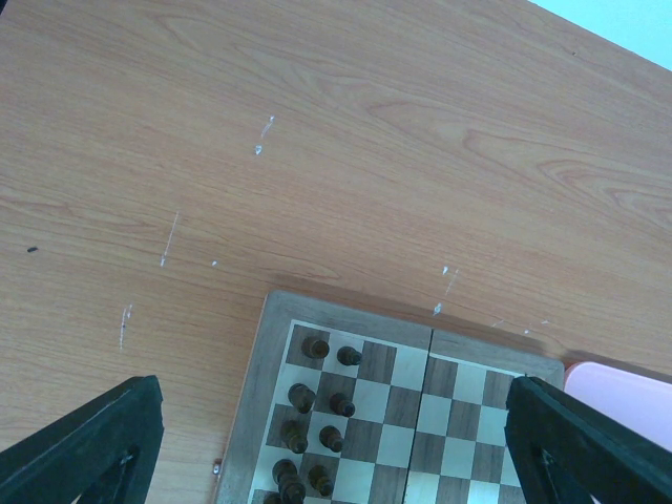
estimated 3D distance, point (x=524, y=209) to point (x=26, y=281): 45.0 cm
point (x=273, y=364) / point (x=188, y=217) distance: 13.8 cm
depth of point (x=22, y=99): 31.8 cm
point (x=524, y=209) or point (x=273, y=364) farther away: Point (x=524, y=209)
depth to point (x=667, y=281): 46.5 cm
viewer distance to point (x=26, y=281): 30.0 cm
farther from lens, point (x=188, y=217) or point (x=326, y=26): Point (x=326, y=26)
